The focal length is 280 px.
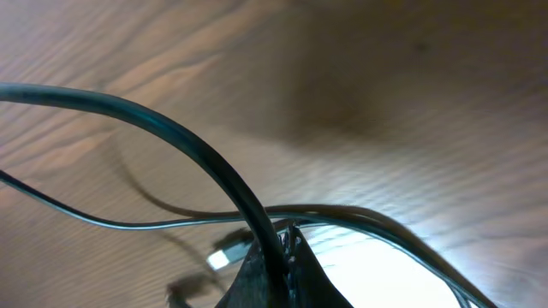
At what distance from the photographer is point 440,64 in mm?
147

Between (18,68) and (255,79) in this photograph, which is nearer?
(255,79)

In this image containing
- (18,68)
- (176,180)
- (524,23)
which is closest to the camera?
(524,23)

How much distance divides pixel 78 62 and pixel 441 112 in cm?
25.8

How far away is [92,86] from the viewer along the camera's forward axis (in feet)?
0.705

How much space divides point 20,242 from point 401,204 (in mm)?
322

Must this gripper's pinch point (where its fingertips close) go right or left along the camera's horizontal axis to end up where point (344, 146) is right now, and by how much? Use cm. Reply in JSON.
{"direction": "right", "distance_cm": 4.3}

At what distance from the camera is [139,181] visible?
0.208m

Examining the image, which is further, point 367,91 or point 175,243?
point 175,243

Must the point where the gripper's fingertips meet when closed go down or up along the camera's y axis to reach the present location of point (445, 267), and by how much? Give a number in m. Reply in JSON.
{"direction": "down", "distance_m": 0.029}

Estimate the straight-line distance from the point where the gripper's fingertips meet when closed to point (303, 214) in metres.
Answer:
0.081

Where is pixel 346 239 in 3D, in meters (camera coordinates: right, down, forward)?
(0.045, 0.053, 0.167)

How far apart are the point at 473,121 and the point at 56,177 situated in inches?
11.93

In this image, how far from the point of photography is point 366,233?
163 mm

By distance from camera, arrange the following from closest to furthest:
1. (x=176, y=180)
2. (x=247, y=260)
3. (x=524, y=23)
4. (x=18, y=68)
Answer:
1. (x=247, y=260)
2. (x=524, y=23)
3. (x=176, y=180)
4. (x=18, y=68)

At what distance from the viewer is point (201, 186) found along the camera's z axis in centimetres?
19.3

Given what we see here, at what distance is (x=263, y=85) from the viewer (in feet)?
0.576

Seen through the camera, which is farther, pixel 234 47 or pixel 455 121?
pixel 234 47

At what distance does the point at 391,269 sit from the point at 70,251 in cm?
25.3

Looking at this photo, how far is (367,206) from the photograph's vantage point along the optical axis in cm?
16.2

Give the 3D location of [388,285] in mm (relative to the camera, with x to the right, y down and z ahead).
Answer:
(69, 78, 162)

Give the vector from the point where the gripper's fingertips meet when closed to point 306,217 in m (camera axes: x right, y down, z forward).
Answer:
(0.022, 0.006, 0.078)

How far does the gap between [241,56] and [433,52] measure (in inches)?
4.37

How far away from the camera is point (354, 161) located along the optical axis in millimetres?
163

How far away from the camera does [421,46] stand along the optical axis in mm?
148

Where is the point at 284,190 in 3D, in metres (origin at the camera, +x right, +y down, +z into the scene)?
(0.008, 0.024, 0.176)

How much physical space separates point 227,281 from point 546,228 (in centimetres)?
18.5
